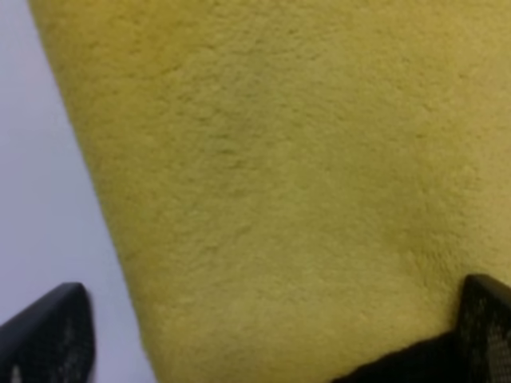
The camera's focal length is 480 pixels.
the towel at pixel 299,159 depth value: 4 in.
